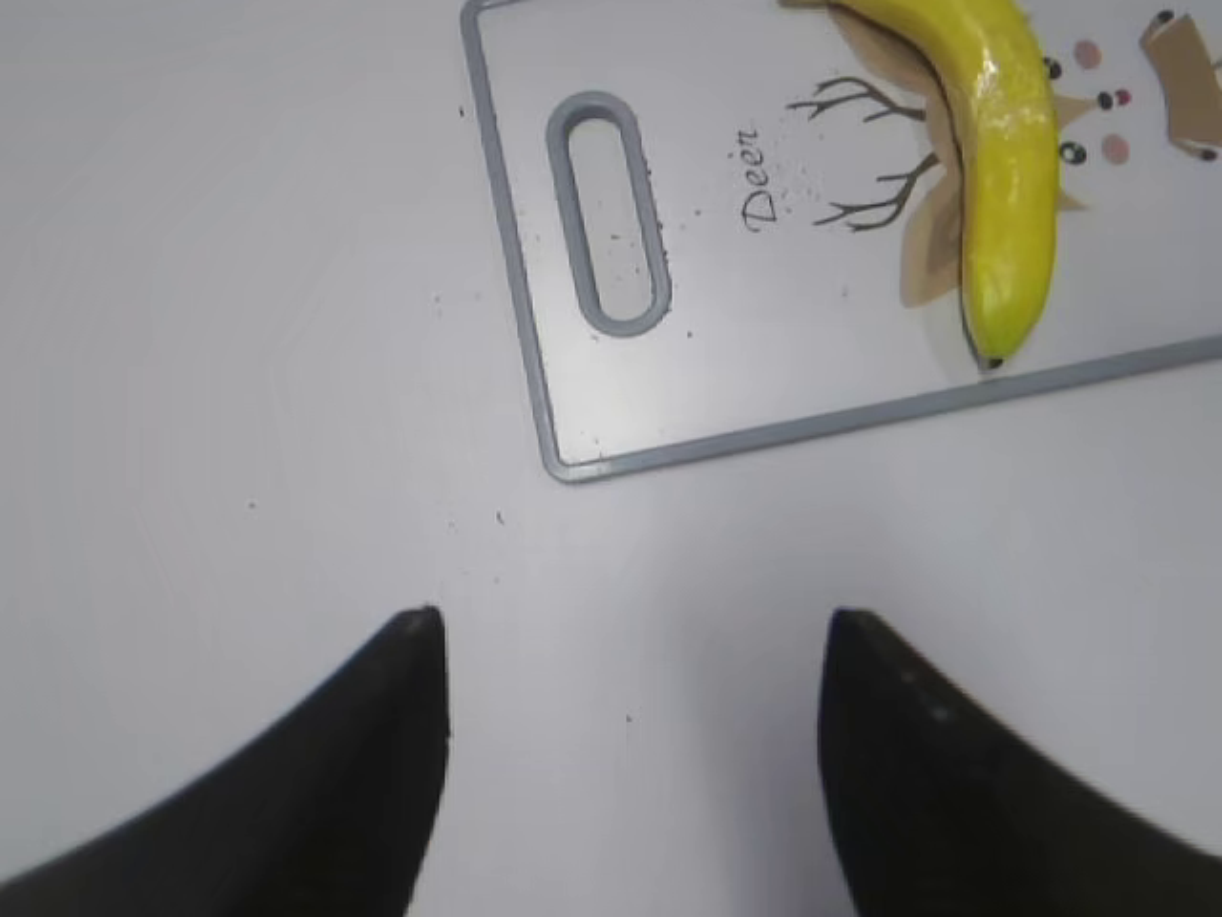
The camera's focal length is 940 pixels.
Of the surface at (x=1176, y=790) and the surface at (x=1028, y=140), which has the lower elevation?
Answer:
surface at (x=1176, y=790)
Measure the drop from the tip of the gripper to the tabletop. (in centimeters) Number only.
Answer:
26.7
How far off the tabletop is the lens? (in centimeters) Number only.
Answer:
39.0
